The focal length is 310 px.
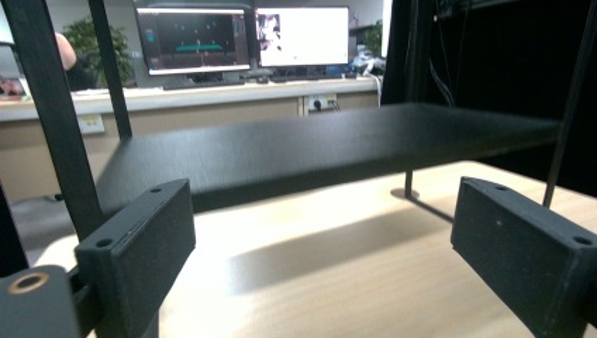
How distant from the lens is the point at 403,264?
335 millimetres

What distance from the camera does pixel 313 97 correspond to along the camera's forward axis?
1.581 m

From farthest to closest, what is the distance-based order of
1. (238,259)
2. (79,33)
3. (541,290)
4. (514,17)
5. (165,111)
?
(79,33), (165,111), (514,17), (238,259), (541,290)

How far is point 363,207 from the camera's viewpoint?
0.462 metres

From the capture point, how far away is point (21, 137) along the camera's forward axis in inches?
47.28

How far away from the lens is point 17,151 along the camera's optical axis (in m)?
1.212

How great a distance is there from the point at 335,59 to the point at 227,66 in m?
0.617

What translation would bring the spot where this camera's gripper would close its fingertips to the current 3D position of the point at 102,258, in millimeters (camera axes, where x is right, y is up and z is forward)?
(-48, -10, -54)

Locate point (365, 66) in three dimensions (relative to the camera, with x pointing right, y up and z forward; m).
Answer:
(0.389, 0.596, 1.776)

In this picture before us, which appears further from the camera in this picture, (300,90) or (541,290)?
(300,90)

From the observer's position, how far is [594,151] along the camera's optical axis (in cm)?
85.2

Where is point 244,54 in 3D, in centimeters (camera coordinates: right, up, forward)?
(-30.4, 64.7, 171.5)

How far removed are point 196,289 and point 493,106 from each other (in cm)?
118.1

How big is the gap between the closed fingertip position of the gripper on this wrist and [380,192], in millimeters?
415

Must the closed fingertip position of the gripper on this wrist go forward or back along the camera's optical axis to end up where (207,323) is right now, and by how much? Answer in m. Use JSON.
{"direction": "forward", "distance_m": 0.171}

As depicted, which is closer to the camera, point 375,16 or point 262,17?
point 262,17

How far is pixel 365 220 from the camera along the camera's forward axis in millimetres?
427

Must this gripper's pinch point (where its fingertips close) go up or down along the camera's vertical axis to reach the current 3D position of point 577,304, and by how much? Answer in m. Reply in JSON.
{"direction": "down", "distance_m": 0.021}

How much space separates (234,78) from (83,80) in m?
1.162

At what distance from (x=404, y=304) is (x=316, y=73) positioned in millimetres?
1642

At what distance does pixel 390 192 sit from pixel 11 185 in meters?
1.516

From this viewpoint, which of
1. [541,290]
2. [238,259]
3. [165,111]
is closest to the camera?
[541,290]

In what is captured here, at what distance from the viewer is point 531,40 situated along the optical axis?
3.114ft

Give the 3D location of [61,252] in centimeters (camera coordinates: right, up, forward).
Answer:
(-34.6, -12.2, 44.2)

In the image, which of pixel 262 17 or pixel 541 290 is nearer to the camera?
pixel 541 290

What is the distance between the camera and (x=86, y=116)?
4.216ft

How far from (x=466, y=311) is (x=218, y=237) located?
0.299 m
